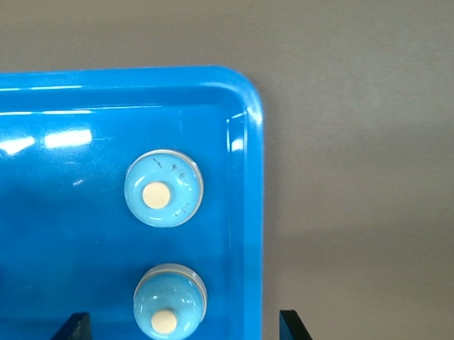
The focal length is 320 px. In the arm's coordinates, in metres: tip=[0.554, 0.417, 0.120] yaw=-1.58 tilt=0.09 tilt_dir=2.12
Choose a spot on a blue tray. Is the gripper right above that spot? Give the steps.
Blue tray: pixel (39, 148)
Spot straight below the gripper: (202, 247)
Offset right in the image ≈ -0.137 m
Offset up in the image ≈ 0.087 m
Image right, in the arm's axes = (cos(yaw), sin(yaw)) = (cos(-1.58), sin(-1.58)) = (-0.009, -1.000)
Image up, in the arm's axes = (-sin(yaw), cos(yaw)) = (1.000, -0.009)
Move = offset right · image right + offset up · image up = -0.137 · (-0.009, -1.000) + 0.087 · (1.000, -0.009) = (0.088, 0.136) m
New position = tip + move = (0.554, 0.417) + (0.088, 0.136) = (0.642, 0.553) m
Distance to move = √(0.088² + 0.136²) = 0.162 m
Lined up (within 0.02 m)? 0.162 ≥ 0.02, so no
